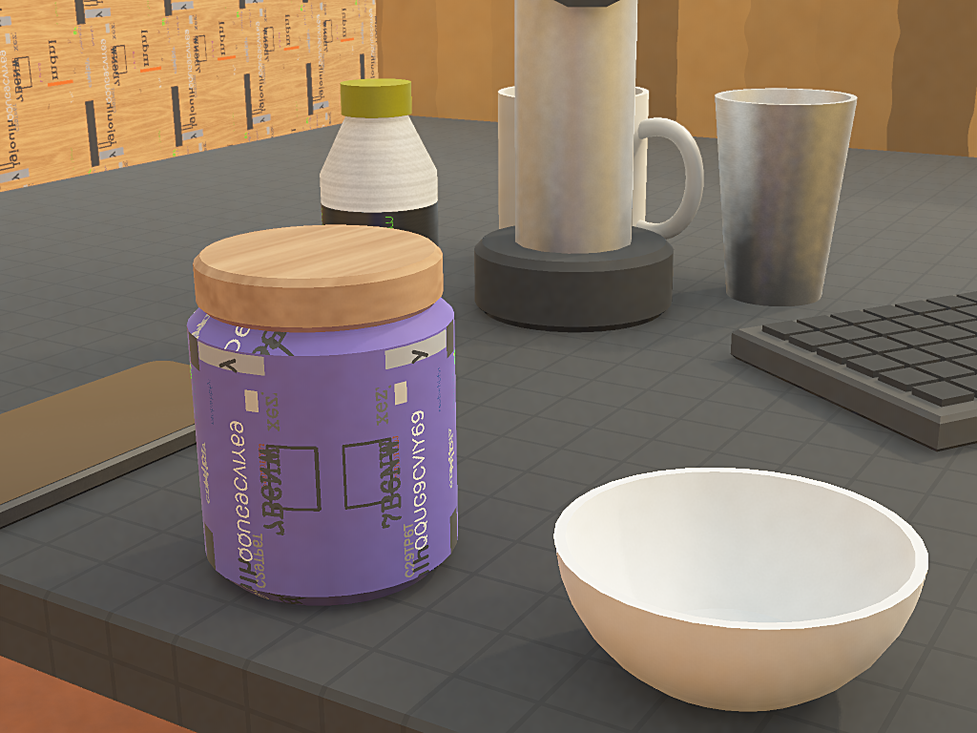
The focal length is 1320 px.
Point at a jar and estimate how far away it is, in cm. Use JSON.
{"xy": [324, 411], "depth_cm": 35.8}
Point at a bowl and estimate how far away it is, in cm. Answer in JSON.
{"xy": [738, 575], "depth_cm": 37.5}
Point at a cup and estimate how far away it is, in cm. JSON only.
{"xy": [780, 189], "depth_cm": 65.7}
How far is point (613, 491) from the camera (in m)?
0.369
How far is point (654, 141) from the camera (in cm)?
121.6
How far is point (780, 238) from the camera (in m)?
0.667
